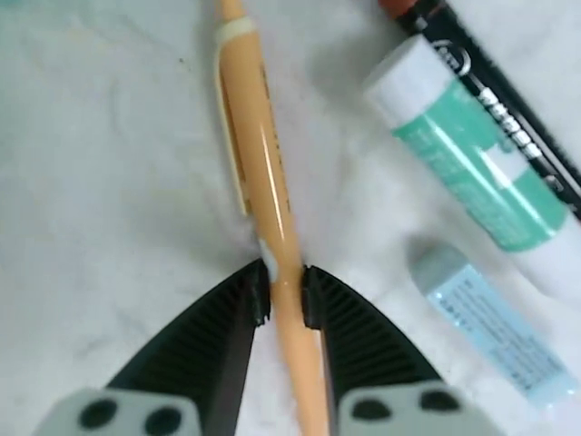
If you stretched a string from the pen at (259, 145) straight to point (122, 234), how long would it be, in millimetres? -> I'd say 48 mm.
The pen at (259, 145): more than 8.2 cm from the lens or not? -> yes
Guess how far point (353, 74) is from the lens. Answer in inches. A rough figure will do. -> Around 5 in.
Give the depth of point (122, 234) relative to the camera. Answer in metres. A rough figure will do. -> It's 0.12 m away.
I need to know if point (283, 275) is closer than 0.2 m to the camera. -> yes
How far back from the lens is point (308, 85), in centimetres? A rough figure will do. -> I'd say 12 cm.
